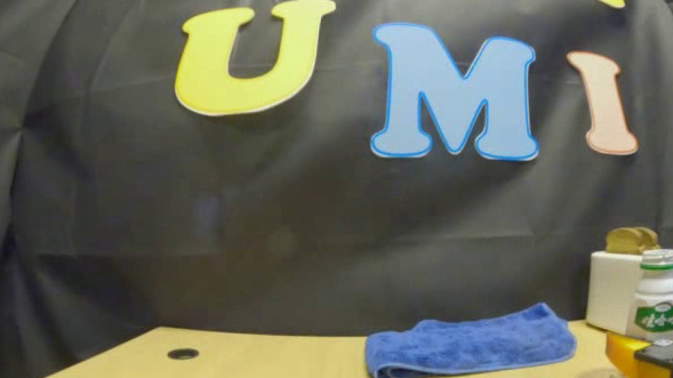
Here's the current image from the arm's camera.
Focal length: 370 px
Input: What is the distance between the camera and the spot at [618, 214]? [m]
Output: 0.655 m.
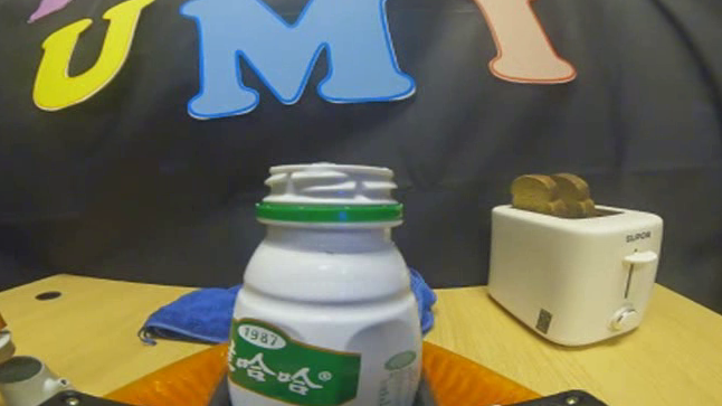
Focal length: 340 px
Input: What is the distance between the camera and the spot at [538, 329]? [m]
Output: 0.316 m.
